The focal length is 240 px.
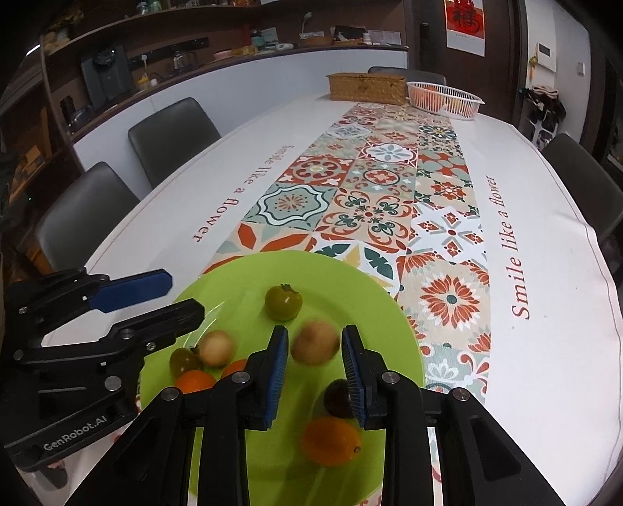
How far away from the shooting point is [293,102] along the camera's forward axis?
73.8 centimetres

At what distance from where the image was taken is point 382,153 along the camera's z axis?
374mm

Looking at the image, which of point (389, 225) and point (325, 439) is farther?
point (389, 225)

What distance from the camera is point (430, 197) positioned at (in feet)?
0.921

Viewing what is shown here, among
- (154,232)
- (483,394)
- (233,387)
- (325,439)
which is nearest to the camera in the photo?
(233,387)

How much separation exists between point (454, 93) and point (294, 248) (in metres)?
0.886

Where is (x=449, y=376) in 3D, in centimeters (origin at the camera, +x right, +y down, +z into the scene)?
(10.2, 8.3, 14.8)

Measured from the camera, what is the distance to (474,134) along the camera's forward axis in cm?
44.9

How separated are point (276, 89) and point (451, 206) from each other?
167.1 centimetres

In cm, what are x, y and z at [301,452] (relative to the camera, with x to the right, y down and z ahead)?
(-0.9, 12.3, 12.5)

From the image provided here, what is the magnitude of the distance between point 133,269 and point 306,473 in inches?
12.55

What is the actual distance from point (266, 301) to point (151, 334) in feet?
0.333

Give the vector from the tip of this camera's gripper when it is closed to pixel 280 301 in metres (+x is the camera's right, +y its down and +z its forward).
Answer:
(-0.027, -0.011, 0.048)

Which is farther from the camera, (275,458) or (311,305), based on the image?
(311,305)

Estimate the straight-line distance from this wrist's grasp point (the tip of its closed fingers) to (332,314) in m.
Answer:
0.057

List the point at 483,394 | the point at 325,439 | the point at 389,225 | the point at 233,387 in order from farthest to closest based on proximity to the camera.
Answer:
1. the point at 389,225
2. the point at 483,394
3. the point at 325,439
4. the point at 233,387

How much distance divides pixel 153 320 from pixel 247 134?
579 mm

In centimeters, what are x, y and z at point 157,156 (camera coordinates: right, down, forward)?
(-61.4, -43.6, 71.4)

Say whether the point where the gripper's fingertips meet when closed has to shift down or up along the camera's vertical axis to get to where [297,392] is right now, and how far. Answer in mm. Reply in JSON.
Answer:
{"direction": "down", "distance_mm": 52}

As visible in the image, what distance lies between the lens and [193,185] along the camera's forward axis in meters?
0.386

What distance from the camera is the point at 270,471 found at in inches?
4.52

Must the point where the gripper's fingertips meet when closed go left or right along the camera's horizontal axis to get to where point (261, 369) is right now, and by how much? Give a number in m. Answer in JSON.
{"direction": "left", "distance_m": 0.021}

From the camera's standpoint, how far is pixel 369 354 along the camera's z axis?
3.69 inches

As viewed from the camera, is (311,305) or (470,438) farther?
(311,305)

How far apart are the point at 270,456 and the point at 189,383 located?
7.4 cm

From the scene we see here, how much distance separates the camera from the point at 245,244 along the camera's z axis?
0.861ft

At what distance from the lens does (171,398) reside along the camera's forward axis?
0.060 metres
